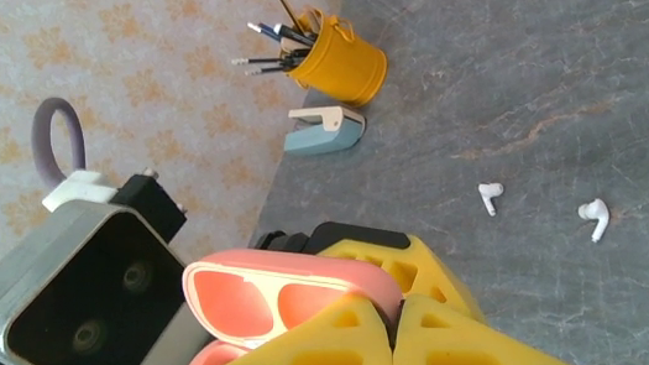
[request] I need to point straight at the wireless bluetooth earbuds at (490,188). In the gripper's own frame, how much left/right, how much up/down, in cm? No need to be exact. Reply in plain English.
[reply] Shift 9 cm to the right and 17 cm down.
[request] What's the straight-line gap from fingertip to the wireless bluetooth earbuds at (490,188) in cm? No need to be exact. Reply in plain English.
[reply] Distance is 38 cm.
